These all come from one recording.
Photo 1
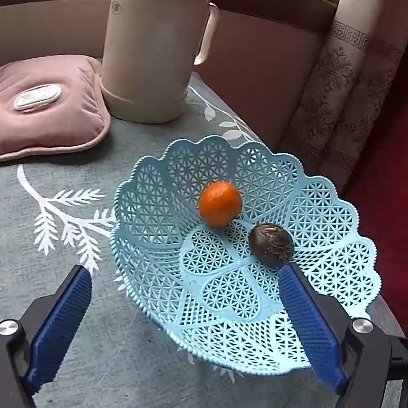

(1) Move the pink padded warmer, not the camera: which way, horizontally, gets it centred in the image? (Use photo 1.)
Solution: right
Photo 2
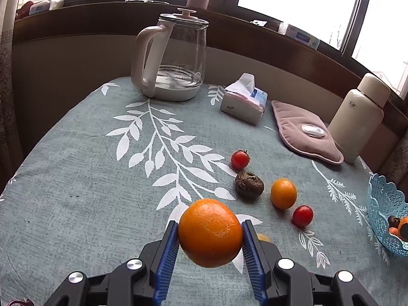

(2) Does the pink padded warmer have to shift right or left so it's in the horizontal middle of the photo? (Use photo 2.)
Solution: left
